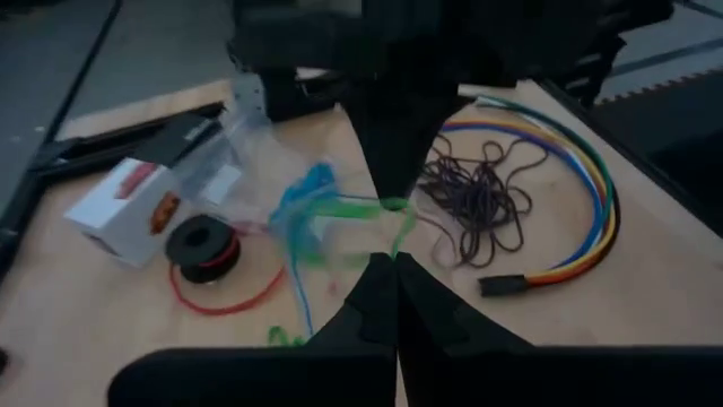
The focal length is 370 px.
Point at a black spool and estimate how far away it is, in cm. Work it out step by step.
Pixel: (205, 244)
Opposite edges: (180, 225), (227, 271)
Size in pixels = sqrt((227 - 180)**2 + (271 - 225)**2) = 66 px
Actual size ~ 7.0 cm
Distance from the camera = focal length * actual size / size in pixels = 370 * 7.0 / 66 = 39.2 cm
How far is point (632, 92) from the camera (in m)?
1.665
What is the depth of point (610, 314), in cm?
30.0
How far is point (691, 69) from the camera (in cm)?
172.3
